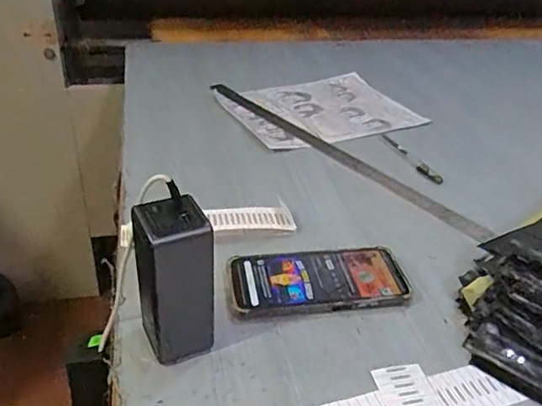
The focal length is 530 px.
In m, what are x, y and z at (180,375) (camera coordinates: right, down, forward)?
(-0.073, 0.139, 0.431)

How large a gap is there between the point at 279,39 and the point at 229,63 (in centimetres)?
13.4

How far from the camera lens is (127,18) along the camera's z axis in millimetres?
1395

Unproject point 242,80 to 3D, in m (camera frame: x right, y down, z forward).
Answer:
(-0.065, -0.284, 1.244)

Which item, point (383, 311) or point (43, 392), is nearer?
point (383, 311)

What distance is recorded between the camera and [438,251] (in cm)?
57.2

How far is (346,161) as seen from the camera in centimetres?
73.6

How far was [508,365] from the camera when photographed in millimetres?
446

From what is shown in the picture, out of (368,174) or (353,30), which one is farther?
(353,30)

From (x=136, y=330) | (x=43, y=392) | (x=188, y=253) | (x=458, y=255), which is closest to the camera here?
(x=188, y=253)

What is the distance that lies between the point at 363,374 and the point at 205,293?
0.486 feet

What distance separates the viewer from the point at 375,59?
51.50 inches

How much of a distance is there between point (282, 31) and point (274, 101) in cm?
43.1

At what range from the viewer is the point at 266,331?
476 mm

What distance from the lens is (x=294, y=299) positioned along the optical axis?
0.500 metres

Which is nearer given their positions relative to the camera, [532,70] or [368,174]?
[368,174]

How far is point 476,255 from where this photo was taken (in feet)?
1.854

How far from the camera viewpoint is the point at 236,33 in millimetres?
1284

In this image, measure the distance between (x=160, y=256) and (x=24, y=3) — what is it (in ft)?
3.111

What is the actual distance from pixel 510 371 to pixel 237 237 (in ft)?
0.953

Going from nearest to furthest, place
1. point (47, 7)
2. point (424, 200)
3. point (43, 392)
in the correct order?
point (424, 200) → point (47, 7) → point (43, 392)

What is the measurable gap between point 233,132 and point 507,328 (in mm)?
519

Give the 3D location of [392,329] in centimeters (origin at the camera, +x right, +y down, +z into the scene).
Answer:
(11.0, 11.4, 48.3)
